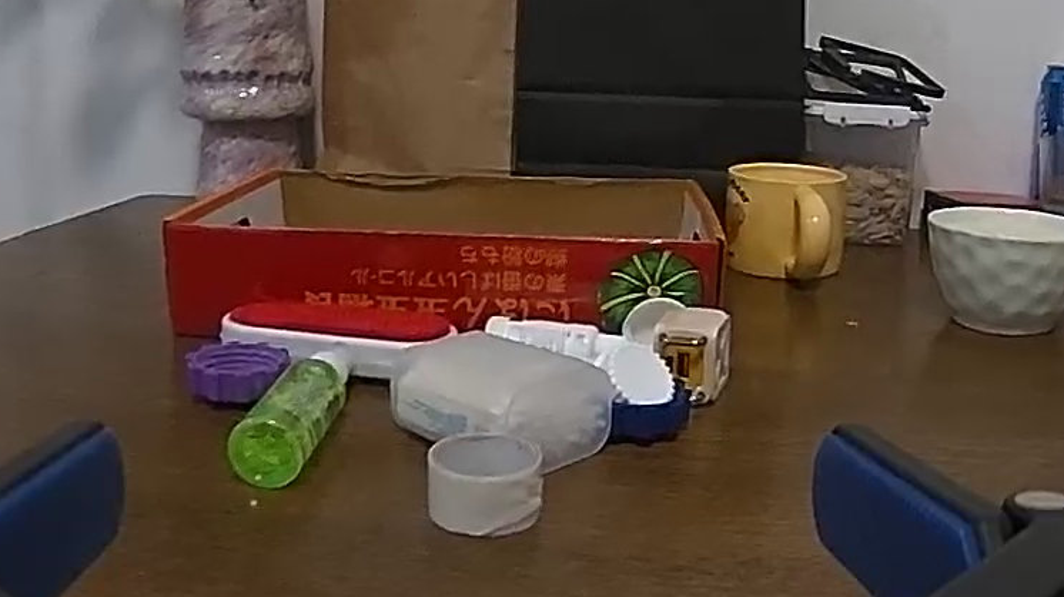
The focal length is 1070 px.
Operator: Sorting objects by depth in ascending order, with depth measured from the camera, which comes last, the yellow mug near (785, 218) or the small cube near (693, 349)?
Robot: the yellow mug
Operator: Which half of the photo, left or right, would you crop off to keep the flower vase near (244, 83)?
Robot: right
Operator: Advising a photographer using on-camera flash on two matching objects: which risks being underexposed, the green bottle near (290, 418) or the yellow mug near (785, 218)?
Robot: the yellow mug
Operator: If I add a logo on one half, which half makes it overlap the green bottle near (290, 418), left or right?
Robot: left
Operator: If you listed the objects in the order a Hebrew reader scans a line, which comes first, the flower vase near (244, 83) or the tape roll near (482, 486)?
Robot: the tape roll
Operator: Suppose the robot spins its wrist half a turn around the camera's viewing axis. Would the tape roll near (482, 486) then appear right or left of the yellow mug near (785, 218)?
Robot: right
